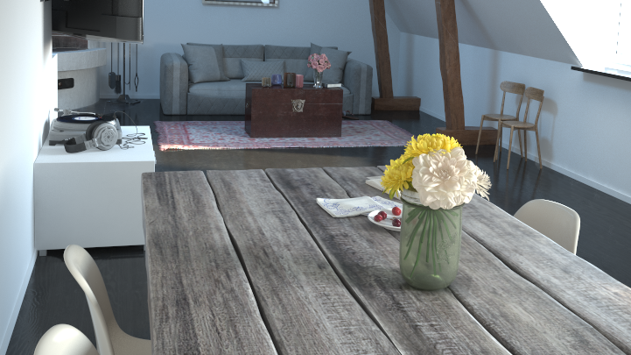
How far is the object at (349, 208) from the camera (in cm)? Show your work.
Edge pixels: (321, 207), (382, 205)
True size: about 19.8 cm
Size in the image = sqrt((382 - 321)^2 + (207 - 205)^2) = 61 px
Focal length: about 780 px
Depth = focal length * true size / size in the image = 780 * 19.8 / 61 = 253.2 cm
